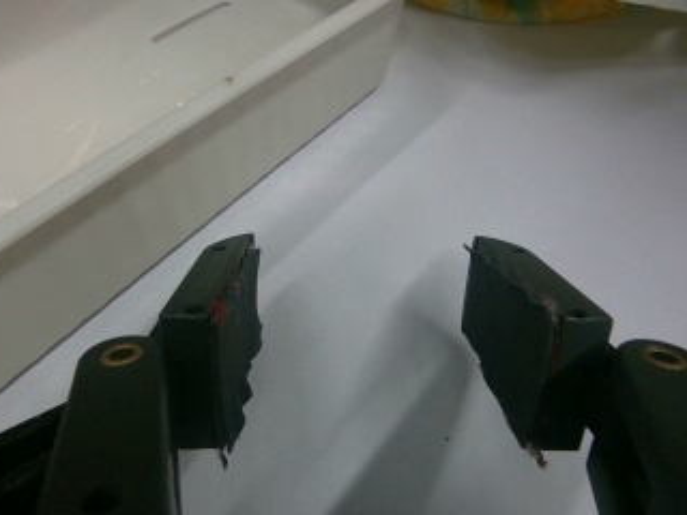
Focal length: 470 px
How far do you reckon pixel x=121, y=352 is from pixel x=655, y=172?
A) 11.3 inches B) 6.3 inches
B) 6.3 inches
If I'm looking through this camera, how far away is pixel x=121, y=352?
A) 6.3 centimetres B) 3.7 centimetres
A) 6.3 centimetres
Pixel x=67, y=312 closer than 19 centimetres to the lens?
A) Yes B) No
A) Yes
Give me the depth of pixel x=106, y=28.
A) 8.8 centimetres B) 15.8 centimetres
B) 15.8 centimetres
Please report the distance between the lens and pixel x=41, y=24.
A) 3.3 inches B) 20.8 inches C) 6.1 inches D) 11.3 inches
C) 6.1 inches
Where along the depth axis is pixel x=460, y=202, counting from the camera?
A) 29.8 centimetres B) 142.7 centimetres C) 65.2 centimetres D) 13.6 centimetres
D) 13.6 centimetres
